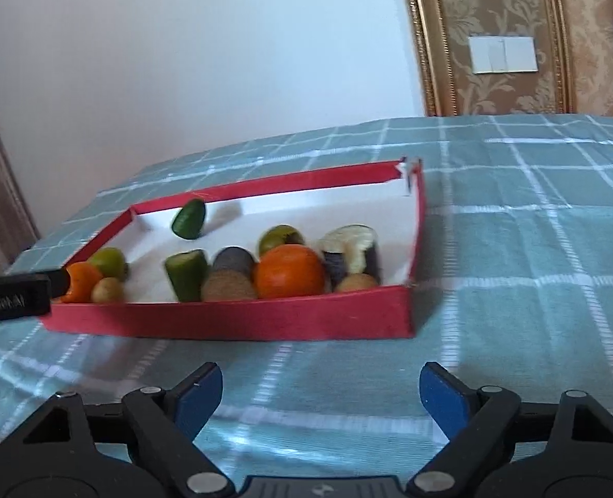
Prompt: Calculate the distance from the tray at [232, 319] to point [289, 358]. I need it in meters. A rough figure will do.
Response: Roughly 0.04 meters.

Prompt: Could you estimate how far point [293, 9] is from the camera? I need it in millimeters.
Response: It's roughly 792 millimeters from the lens.

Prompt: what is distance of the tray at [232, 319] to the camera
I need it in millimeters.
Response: Depth: 213 millimeters.

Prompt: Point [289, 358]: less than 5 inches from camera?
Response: no

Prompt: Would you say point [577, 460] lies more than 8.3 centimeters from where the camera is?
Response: no

